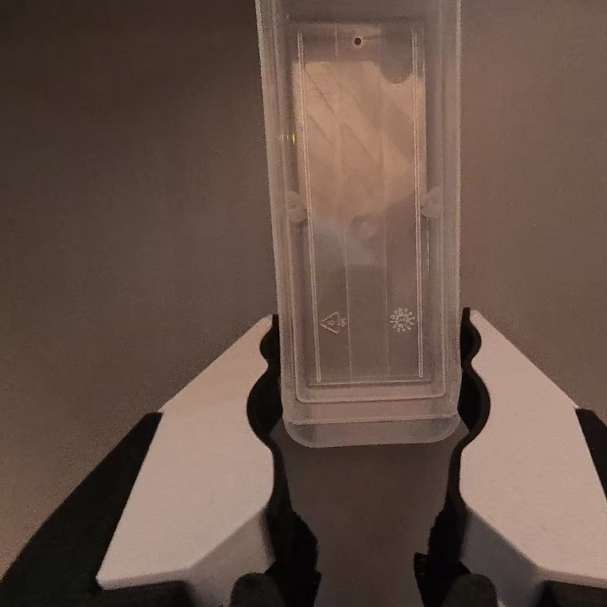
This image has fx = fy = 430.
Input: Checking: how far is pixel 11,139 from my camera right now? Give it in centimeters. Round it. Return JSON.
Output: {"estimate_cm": 18}
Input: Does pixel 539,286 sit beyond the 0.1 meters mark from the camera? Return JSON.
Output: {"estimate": true}
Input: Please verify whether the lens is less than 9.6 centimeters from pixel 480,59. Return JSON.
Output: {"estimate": false}
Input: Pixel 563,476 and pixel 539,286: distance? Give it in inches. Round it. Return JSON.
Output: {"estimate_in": 4}
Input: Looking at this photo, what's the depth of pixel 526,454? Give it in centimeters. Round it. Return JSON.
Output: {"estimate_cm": 7}
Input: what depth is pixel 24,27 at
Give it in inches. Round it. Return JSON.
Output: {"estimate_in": 7}
